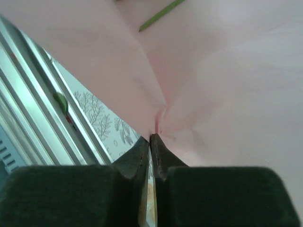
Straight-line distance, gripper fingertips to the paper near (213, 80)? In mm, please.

Approximately 102mm.

